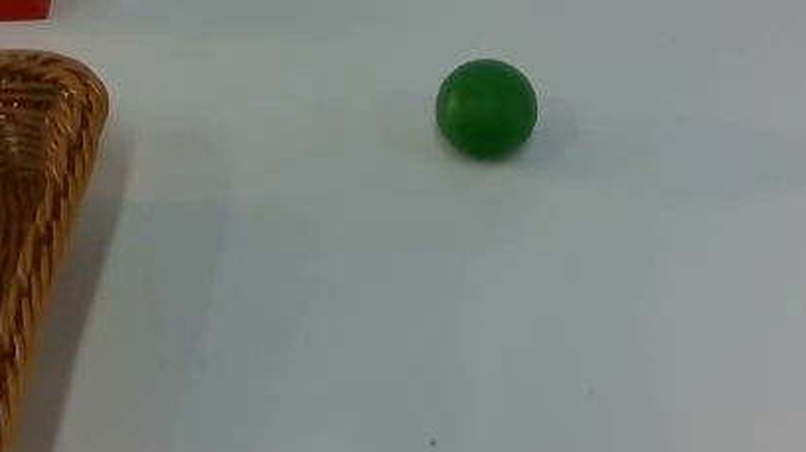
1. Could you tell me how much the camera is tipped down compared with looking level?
48°
